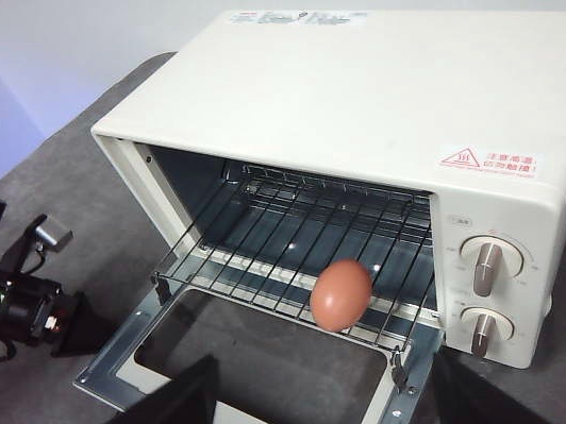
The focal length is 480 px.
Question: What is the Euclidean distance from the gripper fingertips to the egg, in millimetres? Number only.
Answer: 244

